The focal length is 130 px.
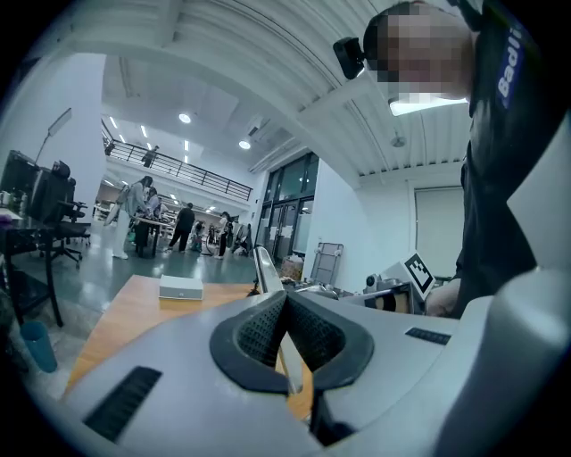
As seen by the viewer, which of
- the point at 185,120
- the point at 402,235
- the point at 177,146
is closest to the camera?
the point at 402,235

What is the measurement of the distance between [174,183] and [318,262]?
5.660 m

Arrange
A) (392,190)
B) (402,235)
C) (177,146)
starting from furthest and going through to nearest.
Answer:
(177,146), (392,190), (402,235)

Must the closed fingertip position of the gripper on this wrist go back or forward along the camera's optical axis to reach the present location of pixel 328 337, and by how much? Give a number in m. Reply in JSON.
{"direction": "back", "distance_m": 0.049}

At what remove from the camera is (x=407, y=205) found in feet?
6.175

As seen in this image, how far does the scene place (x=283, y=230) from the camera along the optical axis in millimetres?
4619

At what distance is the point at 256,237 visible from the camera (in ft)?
18.410

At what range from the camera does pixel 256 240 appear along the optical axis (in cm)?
560.8

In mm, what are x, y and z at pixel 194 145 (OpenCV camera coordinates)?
(-3599, -3185, 4204)

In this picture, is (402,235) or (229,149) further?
(229,149)

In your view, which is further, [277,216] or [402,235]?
[277,216]

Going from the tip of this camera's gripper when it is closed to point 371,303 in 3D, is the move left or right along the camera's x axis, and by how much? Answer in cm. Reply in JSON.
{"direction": "right", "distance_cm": 10.1}

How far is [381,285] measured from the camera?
0.590 feet

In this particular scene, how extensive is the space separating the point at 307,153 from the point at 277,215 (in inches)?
99.55

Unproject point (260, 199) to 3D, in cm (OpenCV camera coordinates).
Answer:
(-110.1, -117.6, 561.3)

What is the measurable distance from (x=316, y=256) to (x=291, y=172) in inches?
134.40

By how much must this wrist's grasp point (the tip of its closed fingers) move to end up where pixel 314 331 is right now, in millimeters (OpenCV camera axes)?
(10, 12, -39)

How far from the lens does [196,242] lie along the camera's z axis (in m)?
3.868

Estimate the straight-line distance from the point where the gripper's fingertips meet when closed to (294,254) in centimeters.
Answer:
398.5

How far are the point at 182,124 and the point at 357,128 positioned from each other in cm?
526.5

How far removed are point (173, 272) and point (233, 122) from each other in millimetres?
4546

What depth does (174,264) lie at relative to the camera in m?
2.200

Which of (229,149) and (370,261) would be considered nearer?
(370,261)

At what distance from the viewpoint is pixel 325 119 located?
1.454 meters

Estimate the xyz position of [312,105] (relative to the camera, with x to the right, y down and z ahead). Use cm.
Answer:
(33.2, -150.4, 131.6)

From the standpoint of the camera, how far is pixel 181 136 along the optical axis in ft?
11.856

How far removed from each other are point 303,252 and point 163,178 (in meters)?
5.681
